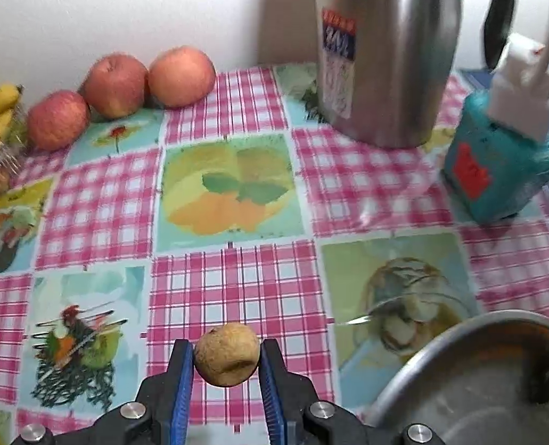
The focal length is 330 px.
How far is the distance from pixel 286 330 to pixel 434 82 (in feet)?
0.769

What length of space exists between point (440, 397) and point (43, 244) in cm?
34.9

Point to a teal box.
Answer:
(500,165)

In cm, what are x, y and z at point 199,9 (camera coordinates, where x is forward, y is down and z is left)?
(30.9, -24.7, 7.3)

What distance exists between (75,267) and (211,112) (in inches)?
8.19

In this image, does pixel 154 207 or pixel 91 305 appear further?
pixel 154 207

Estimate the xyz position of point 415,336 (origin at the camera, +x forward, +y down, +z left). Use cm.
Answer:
(19.6, 7.2, -9.7)

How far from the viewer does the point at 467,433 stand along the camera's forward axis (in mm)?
156

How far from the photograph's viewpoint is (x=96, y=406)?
6.83 inches

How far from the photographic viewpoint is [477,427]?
15.7cm

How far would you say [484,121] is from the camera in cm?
19.2

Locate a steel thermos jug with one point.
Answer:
(389, 23)

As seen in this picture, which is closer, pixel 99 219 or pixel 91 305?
pixel 91 305

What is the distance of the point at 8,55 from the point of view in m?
0.276

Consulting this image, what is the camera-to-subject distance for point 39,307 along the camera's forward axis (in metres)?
0.217

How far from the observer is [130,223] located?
254 mm

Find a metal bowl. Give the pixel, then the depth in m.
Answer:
[426, 372], 0.162 m

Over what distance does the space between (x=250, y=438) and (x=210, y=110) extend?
307 millimetres

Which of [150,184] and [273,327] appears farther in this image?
[150,184]

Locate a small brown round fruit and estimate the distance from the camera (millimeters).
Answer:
[226, 352], 106 millimeters

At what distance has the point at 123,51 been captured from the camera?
32.9cm
